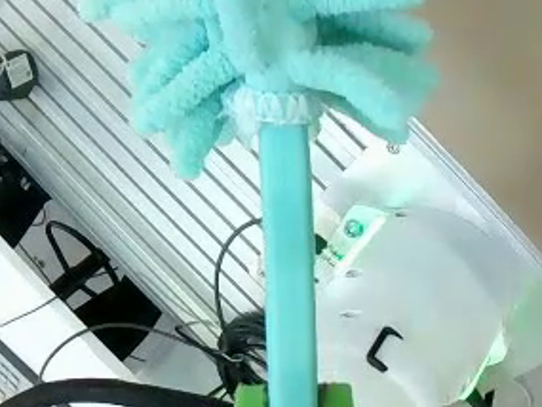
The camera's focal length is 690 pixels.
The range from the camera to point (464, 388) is 48.0 cm.
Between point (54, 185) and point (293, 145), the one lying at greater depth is point (54, 185).
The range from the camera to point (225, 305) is 74.8 cm.
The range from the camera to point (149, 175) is 71.0 cm.
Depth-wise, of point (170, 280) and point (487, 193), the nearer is point (487, 193).
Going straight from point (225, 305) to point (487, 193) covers 43.6 cm.
